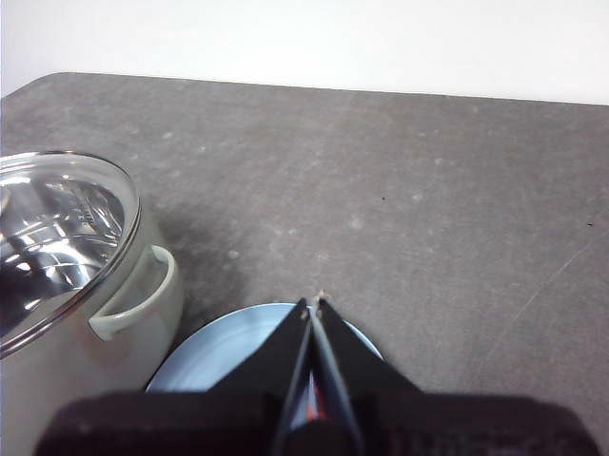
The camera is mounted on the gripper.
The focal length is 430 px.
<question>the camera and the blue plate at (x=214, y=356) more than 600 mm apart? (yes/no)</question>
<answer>no</answer>
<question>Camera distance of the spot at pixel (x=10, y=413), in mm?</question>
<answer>I'd say 265 mm.</answer>
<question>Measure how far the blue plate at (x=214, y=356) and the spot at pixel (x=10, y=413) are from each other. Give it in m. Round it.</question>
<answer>Just about 0.15 m.</answer>
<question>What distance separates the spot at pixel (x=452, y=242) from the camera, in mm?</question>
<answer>The spot at pixel (x=452, y=242) sits about 463 mm away.</answer>
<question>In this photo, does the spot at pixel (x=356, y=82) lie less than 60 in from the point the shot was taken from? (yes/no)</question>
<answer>yes</answer>
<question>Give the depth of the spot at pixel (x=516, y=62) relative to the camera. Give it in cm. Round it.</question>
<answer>The depth is 64 cm.</answer>
